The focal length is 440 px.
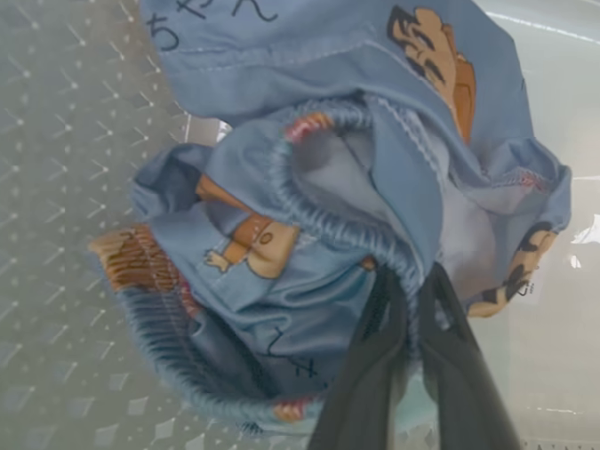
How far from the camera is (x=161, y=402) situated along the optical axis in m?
0.171

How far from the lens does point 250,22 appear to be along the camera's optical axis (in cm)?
11.3

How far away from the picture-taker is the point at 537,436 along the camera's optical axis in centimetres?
17.1

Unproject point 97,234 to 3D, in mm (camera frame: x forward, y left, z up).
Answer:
(162, 65, -3)

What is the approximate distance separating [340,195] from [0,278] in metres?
0.094

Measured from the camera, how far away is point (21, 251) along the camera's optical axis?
0.138 metres

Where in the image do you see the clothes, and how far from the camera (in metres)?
[335, 85], 0.104 metres

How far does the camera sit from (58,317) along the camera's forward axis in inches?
5.96

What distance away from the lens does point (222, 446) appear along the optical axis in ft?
0.537

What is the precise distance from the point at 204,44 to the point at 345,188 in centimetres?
5.5

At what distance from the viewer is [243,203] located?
0.116m

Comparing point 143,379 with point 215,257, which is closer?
point 215,257

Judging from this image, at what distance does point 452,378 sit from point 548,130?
0.111m

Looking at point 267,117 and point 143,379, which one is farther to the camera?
point 143,379

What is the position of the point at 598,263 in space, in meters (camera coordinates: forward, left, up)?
(0.147, -0.113, -0.016)

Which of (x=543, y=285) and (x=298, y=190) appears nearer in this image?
(x=298, y=190)

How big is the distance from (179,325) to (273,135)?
0.197ft

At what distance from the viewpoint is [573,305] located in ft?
0.501
